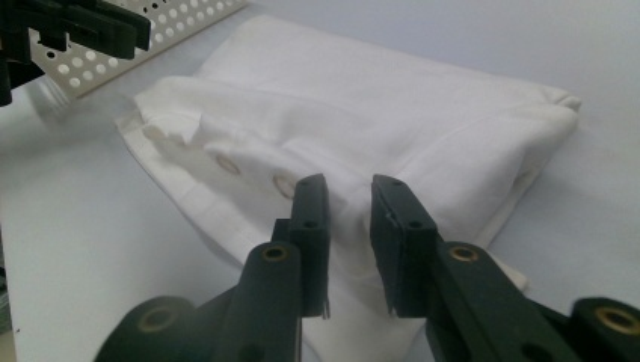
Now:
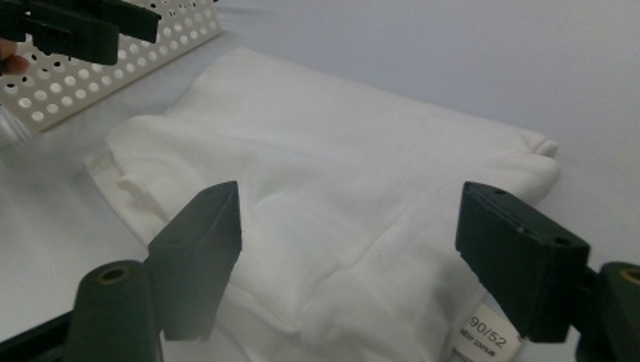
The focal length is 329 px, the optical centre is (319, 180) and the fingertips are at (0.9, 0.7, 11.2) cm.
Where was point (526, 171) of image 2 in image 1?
[541, 119]
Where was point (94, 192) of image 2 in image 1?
[124, 149]
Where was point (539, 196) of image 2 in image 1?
[553, 145]
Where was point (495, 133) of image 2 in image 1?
[513, 88]
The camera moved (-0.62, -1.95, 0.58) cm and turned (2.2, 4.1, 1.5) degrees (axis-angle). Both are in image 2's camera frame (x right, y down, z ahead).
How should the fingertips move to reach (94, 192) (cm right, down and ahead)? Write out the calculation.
Match in image 1: (124, 149)
Lens distortion: small
Corrected for the turn = (124, 149) rotated by (-2.2, -4.1, -1.5) degrees = (91, 166)
Shift in y = 166 − 192 = -26 px
Pixels from centre = 166 − 180 = -14 px
Depth = (focal length × move down − pixels from centre × move ahead) ÷ shift = (329 × (-1.95) − (-14) × 0.58) ÷ (-26) = (-641.55 − (-8.12)) ÷ (-26) = -633.43 ÷ (-26) = 24.4 cm
Right of the camera ≈ -16.9 cm
Down from the camera ≈ 0.9 cm
From the fingertips = (right, down, depth) − fingertips = (-16.9, 0.9, 24.4) − (0.9, 0.7, 11.2) = (-17.8, 0.2, 13.2) cm
Between the fingers? no
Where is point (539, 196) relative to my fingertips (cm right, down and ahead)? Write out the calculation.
Match in image 1: (553, 145)
Lens distortion: small
Corrected for the turn = (553, 145) rotated by (-2.2, -4.1, -1.5) degrees = (518, 154)
Shift in y = 154 − 196 = -42 px
Pixels from centre = 154 − 180 = -26 px
Depth = (focal length × move down − pixels from centre × move ahead) ÷ shift = (329 × (-1.95) − (-26) × 0.58) ÷ (-42) = (-641.55 − (-15.08)) ÷ (-42) = -626.47 ÷ (-42) = 14.9 cm
Right of the camera ≈ 10.1 cm
Down from the camera ≈ 0.8 cm
From the fingertips = (right, down, depth) − fingertips = (10.1, 0.8, 14.9) − (0.9, 0.7, 11.2) = (9.2, 0.1, 3.7) cm
Between the fingers? no
